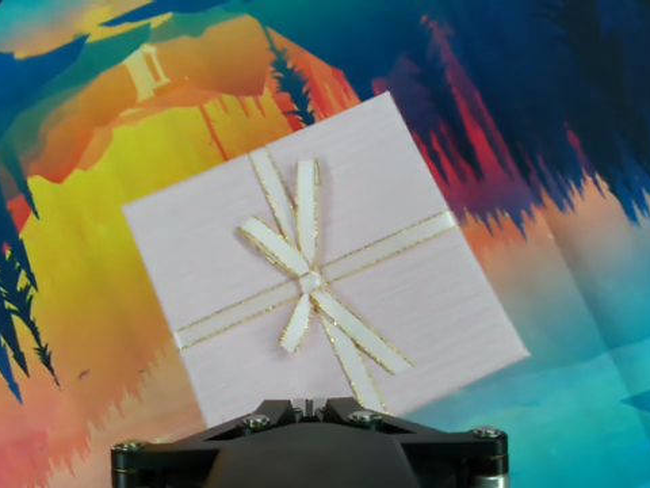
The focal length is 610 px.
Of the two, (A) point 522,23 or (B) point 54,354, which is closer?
(B) point 54,354

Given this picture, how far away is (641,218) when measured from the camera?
0.40 metres

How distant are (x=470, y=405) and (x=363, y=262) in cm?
14.9

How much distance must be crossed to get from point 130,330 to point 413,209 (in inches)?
7.63

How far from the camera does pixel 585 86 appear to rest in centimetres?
40.8

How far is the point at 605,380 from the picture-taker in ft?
1.29

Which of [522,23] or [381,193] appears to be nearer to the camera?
[381,193]

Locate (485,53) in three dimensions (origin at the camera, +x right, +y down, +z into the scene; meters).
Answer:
(0.105, -0.124, 0.405)

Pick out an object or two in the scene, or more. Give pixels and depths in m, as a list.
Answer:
- outer casing (350, 231): 0.299 m

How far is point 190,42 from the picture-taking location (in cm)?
39.3

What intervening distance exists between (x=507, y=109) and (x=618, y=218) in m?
0.10

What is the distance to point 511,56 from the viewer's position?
1.331ft

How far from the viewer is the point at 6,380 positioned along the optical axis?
37.0 cm

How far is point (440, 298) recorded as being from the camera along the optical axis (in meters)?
0.31

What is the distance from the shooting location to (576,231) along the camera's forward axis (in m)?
0.40

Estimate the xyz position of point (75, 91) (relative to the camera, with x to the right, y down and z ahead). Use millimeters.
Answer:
(-158, -96, 386)

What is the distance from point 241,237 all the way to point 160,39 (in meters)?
0.17
